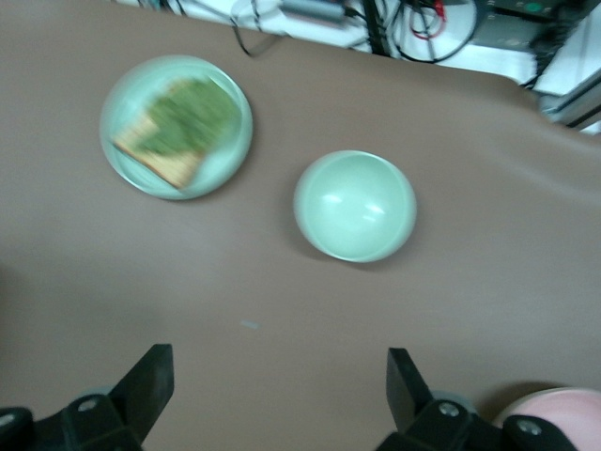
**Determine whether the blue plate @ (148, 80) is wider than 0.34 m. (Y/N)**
N.

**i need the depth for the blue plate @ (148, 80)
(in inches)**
20.3 in.

